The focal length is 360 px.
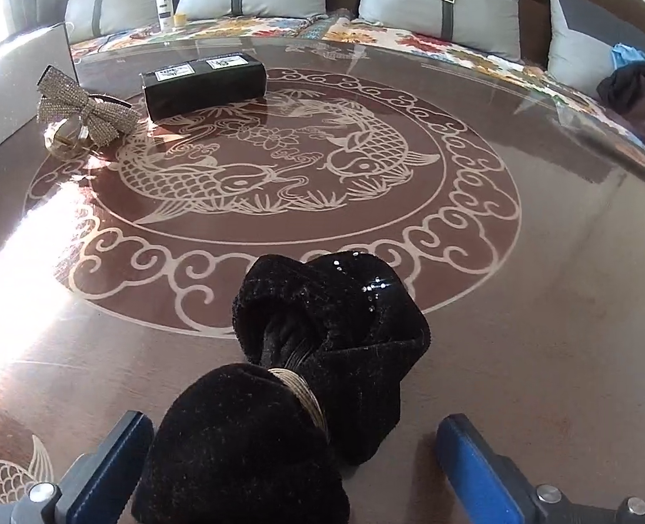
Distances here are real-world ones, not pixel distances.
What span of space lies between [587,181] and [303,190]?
0.275 meters

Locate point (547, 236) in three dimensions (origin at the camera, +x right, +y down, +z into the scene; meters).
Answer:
(0.143, -0.021, 0.198)

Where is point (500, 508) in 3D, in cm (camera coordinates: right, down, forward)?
(4.4, 5.5, 6.2)

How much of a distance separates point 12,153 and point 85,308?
0.873 ft

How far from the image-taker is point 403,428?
4.51 inches

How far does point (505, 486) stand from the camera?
0.066m

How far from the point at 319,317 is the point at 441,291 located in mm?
80

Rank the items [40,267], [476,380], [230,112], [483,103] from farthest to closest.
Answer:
[483,103], [230,112], [40,267], [476,380]

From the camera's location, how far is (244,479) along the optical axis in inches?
2.60

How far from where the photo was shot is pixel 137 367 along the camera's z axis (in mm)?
121

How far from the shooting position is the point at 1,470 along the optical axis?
0.265 feet

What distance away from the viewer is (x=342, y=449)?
9.6 cm

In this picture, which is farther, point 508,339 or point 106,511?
point 508,339

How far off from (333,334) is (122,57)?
24.11 inches

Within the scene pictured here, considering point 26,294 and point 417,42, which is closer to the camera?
point 26,294

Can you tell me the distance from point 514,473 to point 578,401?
86 mm

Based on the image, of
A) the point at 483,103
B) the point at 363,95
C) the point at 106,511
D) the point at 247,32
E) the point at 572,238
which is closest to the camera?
the point at 106,511

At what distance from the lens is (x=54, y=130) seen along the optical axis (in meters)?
0.208

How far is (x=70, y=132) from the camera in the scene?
218mm

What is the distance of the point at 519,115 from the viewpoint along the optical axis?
0.353 m

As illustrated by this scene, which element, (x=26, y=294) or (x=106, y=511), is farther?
(x=26, y=294)

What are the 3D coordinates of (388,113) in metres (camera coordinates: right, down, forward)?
(0.057, -0.128, 0.290)
